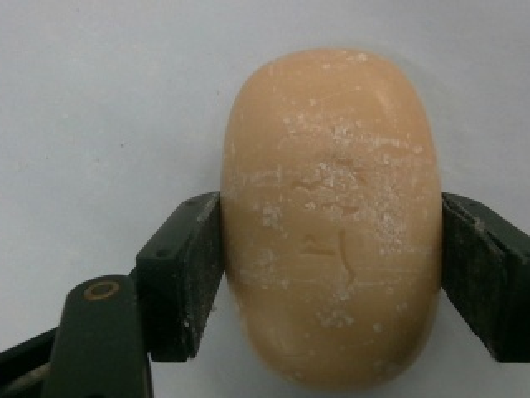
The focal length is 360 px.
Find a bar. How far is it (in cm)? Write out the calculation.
Pixel: (333, 216)
Opposite edges: (224, 218), (441, 218)
Apparent size = 441 − 224 = 217 px
Actual size ≈ 4.8 cm
Distance = focal length × actual size ÷ apparent size = 360 × 4.8 ÷ 217 = 8.0 cm
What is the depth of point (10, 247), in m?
0.12
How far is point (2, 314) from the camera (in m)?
0.12
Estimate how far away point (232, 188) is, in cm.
8.0
